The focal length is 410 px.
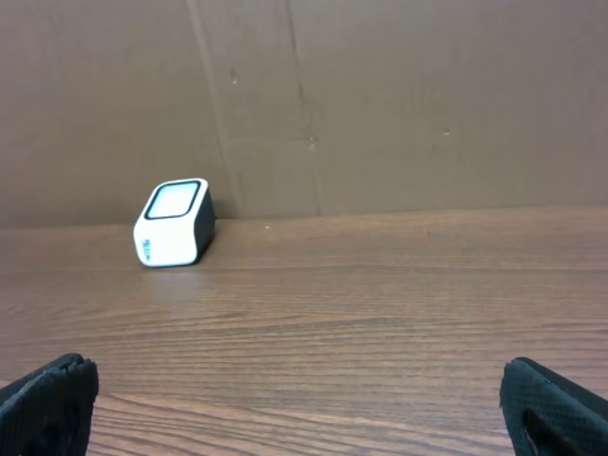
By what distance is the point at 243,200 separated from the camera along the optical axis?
70.1cm

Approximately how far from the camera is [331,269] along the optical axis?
0.509m

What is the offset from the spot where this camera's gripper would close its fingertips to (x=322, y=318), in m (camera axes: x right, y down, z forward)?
(0.019, 0.059, 0.329)

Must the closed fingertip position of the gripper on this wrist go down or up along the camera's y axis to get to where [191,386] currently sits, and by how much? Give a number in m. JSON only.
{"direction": "down", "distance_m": 0.106}

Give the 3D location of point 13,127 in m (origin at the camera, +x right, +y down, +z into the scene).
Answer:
(-0.558, -0.193, 0.785)

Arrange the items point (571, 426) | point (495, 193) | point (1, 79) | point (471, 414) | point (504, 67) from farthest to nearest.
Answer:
point (1, 79) > point (495, 193) > point (504, 67) > point (471, 414) > point (571, 426)

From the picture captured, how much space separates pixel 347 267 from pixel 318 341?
0.135 m

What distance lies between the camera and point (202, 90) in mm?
632

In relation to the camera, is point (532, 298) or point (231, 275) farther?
point (231, 275)

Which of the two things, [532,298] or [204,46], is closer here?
[532,298]

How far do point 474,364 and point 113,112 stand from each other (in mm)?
664

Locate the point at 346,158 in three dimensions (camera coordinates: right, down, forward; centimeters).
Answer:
(6.4, -10.4, 62.1)

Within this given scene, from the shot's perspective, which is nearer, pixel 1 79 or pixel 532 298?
pixel 532 298

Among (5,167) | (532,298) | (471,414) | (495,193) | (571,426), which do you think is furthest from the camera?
(5,167)

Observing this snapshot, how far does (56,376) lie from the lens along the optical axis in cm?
7.7

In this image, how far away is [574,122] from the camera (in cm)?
52.0

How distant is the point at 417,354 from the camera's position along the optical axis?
0.357 meters

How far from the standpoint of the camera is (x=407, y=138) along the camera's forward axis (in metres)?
0.584

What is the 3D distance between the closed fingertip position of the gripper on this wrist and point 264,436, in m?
0.245

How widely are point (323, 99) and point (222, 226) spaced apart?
0.876 ft

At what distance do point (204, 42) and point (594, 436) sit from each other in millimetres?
641

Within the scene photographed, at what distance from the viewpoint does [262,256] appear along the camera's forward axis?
56.9 centimetres

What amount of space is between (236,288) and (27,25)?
1.900 ft

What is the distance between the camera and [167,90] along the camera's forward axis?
648 mm

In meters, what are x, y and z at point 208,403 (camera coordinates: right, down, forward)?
(-0.080, 0.147, 0.343)

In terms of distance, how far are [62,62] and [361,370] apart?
68.9cm

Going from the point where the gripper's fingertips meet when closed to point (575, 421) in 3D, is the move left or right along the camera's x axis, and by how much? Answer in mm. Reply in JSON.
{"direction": "right", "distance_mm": 46}
